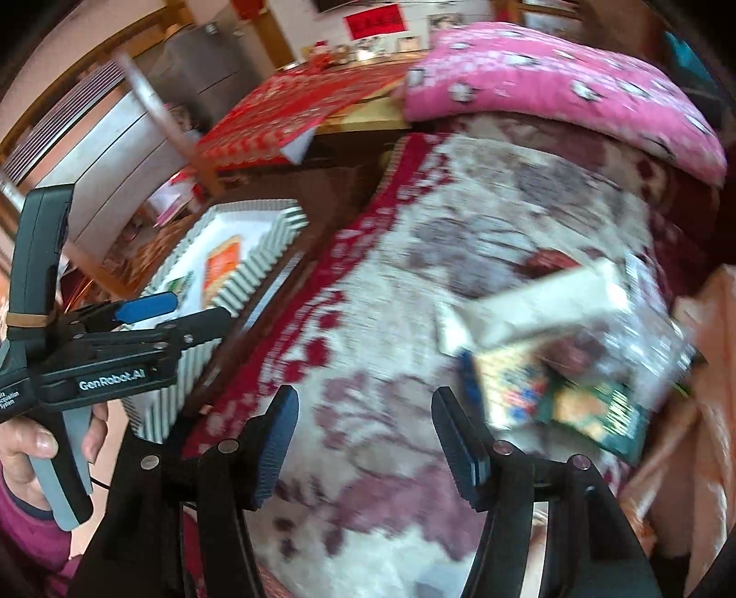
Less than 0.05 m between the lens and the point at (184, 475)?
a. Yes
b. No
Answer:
b
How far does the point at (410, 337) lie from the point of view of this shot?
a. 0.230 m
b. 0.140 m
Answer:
a
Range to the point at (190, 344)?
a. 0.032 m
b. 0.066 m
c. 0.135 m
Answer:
c
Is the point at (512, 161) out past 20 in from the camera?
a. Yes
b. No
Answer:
b
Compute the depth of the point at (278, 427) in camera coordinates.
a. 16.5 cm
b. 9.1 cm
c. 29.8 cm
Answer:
b
